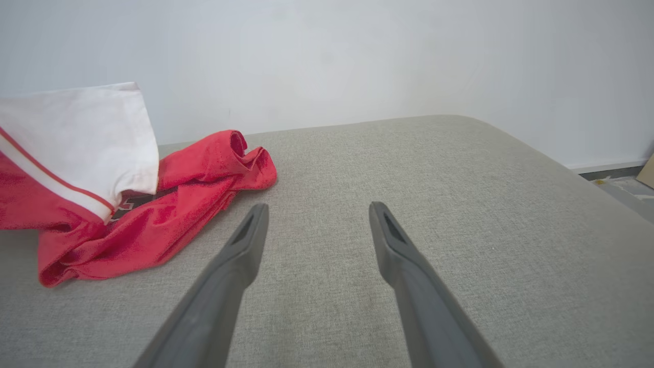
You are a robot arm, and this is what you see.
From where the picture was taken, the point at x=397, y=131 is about 39.1cm away.
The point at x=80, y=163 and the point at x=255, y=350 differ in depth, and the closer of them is the point at x=255, y=350.
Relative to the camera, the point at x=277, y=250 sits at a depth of 20.3cm.
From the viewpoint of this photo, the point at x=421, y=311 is 6.5cm away.
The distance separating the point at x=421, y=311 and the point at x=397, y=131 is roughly 36.5cm.
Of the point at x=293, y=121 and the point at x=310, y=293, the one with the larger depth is the point at x=293, y=121.
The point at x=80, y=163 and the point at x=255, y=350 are 23.1cm apart.
